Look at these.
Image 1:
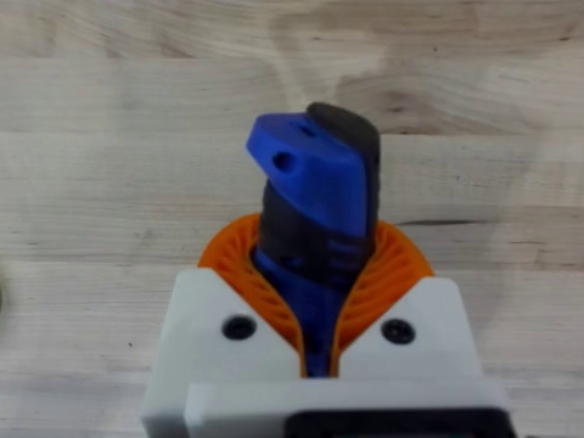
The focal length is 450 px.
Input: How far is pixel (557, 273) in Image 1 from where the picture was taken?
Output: 324 millimetres
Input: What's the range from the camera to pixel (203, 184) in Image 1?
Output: 315 millimetres
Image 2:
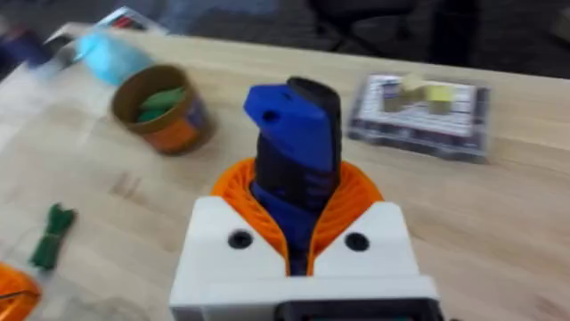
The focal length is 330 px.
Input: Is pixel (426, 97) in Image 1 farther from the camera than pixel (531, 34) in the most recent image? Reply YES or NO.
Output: NO
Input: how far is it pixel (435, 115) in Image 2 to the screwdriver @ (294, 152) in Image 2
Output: 417 millimetres
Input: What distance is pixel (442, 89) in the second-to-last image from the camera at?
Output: 292 millimetres
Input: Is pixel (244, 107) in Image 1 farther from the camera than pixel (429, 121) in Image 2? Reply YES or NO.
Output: NO
